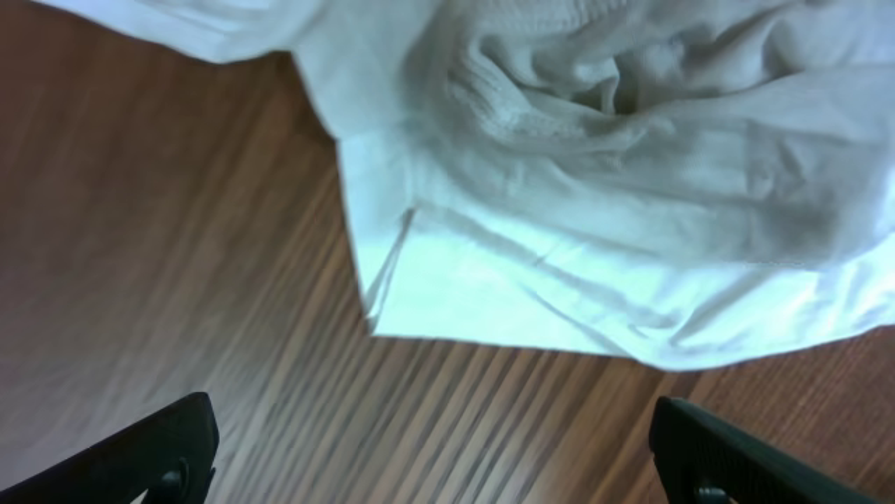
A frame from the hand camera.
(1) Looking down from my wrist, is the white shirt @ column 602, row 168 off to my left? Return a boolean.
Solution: False
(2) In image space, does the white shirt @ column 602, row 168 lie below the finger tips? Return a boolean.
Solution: False
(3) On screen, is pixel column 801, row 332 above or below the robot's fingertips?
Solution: Above
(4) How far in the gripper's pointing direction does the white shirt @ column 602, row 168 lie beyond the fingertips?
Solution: 49 mm
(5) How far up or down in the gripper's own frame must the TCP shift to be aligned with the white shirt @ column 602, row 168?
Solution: Up by 41 mm
